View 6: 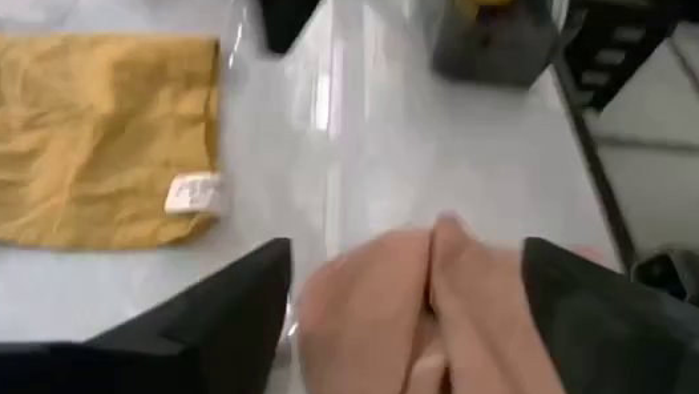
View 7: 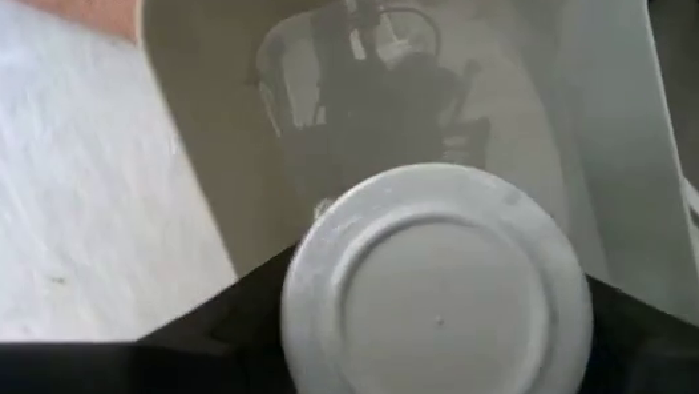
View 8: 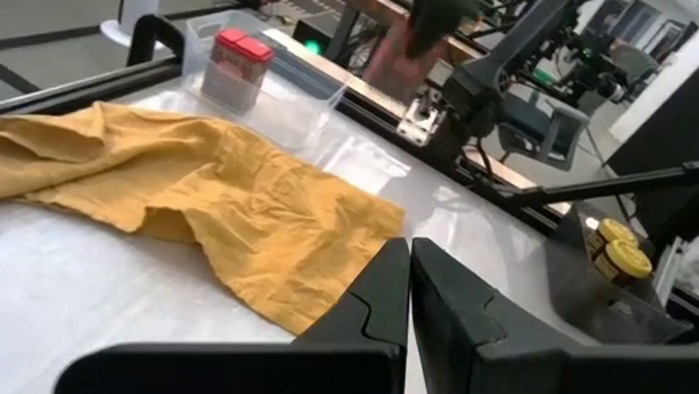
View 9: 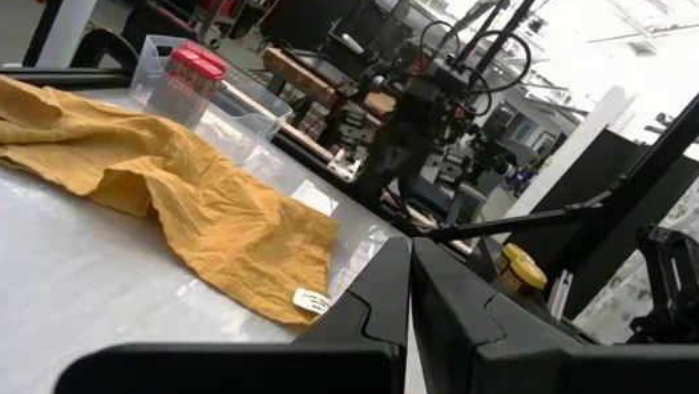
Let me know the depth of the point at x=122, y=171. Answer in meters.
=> about 0.356 m
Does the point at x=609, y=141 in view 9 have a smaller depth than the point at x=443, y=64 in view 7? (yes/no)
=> no
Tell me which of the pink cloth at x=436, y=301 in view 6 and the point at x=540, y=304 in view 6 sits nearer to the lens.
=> the point at x=540, y=304 in view 6
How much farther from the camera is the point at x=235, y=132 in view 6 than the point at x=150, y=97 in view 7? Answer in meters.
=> 0.194 m
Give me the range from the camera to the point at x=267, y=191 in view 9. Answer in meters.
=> about 0.546 m
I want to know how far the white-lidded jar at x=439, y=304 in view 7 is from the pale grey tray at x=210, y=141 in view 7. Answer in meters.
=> about 0.096 m
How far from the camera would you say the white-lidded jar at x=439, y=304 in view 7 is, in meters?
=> about 0.063 m
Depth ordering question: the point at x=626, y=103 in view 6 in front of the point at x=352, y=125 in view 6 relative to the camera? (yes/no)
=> no
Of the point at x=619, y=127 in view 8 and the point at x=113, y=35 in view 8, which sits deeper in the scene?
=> the point at x=619, y=127 in view 8
